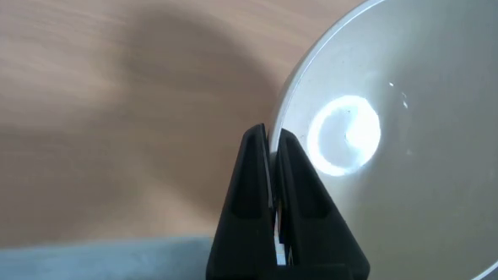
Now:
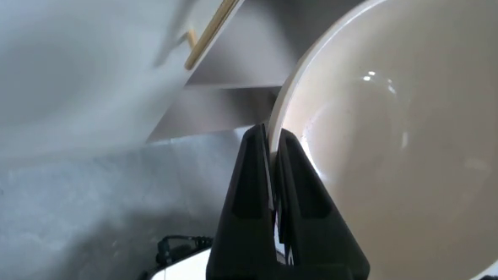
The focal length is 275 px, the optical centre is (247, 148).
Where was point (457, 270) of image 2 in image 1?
moved
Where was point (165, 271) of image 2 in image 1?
out of view
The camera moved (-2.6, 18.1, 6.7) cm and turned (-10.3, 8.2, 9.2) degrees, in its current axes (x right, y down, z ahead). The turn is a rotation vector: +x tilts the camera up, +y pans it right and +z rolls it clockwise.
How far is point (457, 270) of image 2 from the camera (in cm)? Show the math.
In image 1: it moved, so can't triangulate
Estimated depth ≈ 13.6 cm
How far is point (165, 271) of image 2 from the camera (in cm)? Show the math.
In image 1: out of view, so can't triangulate
Estimated depth ≈ 54.2 cm
